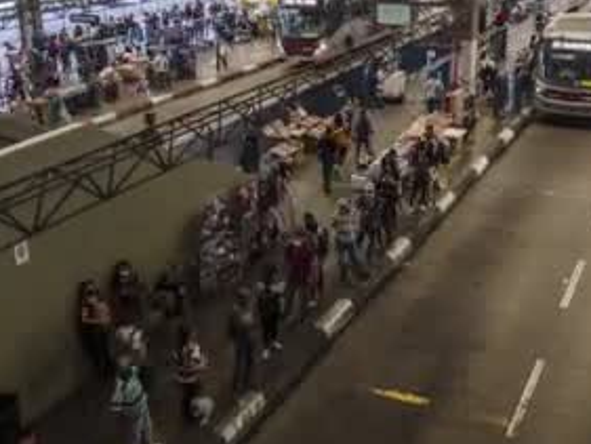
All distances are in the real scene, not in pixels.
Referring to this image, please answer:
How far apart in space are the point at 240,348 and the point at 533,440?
413cm

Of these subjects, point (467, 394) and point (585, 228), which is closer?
point (467, 394)

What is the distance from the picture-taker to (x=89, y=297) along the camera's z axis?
12006 mm

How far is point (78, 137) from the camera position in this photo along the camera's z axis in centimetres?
1223

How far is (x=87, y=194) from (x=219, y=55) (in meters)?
22.5

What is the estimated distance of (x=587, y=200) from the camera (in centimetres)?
1866

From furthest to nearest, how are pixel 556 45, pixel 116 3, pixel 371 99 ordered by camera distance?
pixel 116 3, pixel 371 99, pixel 556 45

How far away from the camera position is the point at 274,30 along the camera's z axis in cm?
3833

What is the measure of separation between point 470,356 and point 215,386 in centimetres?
385

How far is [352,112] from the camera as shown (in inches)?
954

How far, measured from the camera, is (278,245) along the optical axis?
647 inches

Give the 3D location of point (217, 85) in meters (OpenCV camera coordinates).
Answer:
(-2.83, -5.06, 30.87)

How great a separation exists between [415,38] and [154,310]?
2232cm

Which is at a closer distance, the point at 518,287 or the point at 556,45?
the point at 518,287

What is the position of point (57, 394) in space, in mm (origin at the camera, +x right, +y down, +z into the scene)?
(-3253, 2376, 11988)

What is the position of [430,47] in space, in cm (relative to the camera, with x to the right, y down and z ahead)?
(548, -710, 3302)

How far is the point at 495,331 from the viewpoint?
13296 mm

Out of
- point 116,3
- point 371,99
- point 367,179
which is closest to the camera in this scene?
point 367,179

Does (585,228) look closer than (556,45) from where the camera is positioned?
Yes

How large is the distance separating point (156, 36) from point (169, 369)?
2660 centimetres

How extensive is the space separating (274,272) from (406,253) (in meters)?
4.48

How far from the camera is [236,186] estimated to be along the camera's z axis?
15450mm

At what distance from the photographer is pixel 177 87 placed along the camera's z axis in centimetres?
3075
